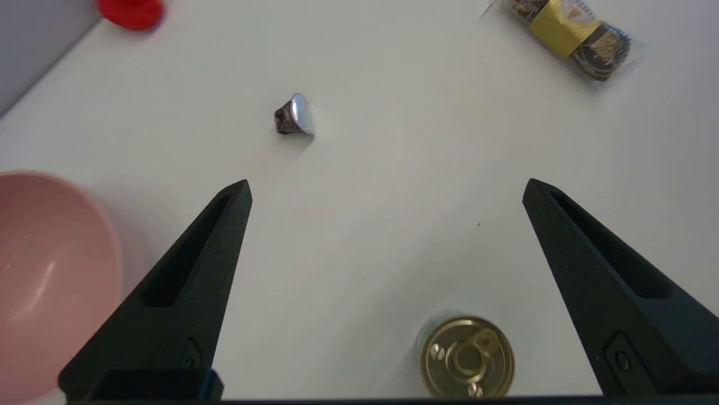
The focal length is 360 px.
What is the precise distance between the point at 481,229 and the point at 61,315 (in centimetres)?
34.5

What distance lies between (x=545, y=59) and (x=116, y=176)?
1.304ft

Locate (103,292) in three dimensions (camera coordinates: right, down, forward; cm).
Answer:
(-21.4, 7.0, 29.3)

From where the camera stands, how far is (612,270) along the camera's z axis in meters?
0.080

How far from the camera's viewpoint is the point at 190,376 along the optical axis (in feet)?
0.202

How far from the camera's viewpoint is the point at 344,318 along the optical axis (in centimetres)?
29.5

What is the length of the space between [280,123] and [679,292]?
28.3 cm

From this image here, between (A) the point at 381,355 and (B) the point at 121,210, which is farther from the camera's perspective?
(B) the point at 121,210

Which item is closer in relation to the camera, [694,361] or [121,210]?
[694,361]

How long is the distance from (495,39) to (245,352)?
34.6 centimetres

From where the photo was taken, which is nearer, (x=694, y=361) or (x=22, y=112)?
(x=694, y=361)

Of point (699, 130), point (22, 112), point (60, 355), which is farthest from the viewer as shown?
point (22, 112)

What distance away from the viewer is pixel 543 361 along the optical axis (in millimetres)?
281

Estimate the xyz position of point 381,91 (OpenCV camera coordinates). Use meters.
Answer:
(0.015, -0.103, 0.322)

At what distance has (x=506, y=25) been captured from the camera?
1.070 ft

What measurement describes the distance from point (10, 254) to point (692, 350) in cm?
39.5

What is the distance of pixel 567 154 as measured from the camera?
30.6cm

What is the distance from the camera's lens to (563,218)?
9.6 cm

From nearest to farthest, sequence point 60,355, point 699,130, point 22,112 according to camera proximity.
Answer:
point 60,355 → point 699,130 → point 22,112

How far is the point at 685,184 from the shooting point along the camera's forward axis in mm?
297

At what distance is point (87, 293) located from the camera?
293mm

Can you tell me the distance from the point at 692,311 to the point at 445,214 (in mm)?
233

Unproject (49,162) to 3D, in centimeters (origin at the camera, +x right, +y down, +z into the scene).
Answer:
(-28.9, -4.1, 32.8)
